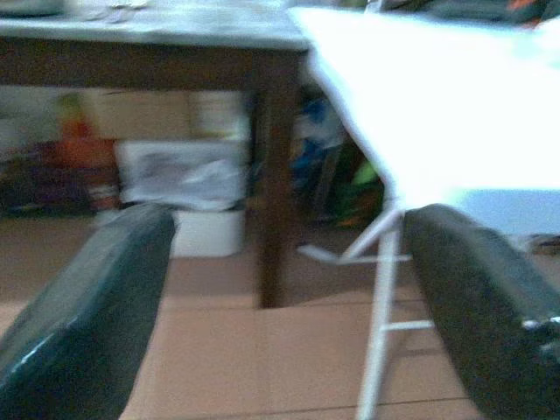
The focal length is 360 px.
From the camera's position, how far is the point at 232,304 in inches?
39.02

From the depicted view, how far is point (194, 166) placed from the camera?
1.03 m

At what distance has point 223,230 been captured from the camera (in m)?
1.03

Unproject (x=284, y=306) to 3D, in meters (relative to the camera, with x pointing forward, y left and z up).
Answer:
(0.997, -0.007, -0.280)

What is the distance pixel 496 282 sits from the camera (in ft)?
0.21

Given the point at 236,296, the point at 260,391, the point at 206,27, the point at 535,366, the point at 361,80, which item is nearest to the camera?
the point at 535,366

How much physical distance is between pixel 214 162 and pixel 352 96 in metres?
0.69

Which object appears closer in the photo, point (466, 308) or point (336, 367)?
point (466, 308)

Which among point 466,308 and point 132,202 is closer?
point 466,308

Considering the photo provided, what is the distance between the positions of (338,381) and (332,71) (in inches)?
27.92

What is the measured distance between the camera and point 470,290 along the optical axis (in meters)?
0.07

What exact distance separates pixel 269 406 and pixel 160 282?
33.09 inches

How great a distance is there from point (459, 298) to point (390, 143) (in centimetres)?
25.1

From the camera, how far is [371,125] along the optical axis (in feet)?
1.15

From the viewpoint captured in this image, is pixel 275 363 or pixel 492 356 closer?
pixel 492 356

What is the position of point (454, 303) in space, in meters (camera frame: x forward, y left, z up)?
(0.078, -0.038, -0.021)

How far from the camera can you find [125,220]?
0.08m

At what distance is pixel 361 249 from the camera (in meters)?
0.86

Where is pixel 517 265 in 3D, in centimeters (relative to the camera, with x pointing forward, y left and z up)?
(6.7, -4.4, -1.1)

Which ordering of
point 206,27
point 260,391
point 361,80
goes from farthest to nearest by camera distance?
point 260,391, point 206,27, point 361,80

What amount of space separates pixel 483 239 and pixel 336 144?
0.88m

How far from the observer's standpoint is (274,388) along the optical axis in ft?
2.74

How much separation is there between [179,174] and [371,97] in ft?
2.41
